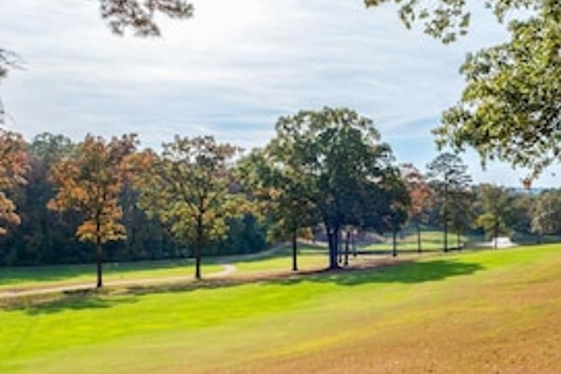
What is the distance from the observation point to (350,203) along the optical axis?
6008cm

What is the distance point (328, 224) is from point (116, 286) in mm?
21638

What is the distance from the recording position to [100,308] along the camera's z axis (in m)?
32.2

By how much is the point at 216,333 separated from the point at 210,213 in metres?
30.3

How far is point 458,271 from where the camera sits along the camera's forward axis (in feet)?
136

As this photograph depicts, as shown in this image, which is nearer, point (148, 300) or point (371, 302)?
point (371, 302)

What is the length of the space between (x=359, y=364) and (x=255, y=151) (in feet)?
156

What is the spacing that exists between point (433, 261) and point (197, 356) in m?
37.5

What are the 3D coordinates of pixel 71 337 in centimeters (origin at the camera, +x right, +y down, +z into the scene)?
(-741, 552, 2230)

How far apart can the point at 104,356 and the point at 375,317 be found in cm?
1018

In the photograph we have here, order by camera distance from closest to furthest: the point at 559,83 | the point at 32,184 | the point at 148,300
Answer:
the point at 559,83, the point at 148,300, the point at 32,184

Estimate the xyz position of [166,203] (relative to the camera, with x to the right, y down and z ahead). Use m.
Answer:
(-9.61, 1.56, 53.22)

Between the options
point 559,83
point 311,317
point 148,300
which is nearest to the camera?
point 559,83

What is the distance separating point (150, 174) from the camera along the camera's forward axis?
172 ft

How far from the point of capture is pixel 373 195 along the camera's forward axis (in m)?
59.6

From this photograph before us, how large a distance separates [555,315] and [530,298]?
6.05 m

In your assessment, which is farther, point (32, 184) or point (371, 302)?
point (32, 184)

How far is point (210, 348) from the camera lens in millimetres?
18008

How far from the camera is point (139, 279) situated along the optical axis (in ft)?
176

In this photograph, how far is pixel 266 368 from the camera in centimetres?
1339

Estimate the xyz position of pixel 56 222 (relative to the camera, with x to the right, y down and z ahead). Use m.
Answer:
(-27.97, 4.70, 79.48)

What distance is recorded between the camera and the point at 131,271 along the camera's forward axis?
64.8 metres

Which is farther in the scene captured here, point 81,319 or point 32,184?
point 32,184
